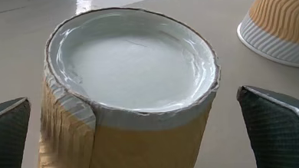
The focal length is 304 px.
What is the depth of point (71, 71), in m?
0.09
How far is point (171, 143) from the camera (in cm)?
8.6
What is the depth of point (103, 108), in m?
0.08
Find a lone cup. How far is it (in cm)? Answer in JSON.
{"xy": [126, 134], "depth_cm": 8.0}
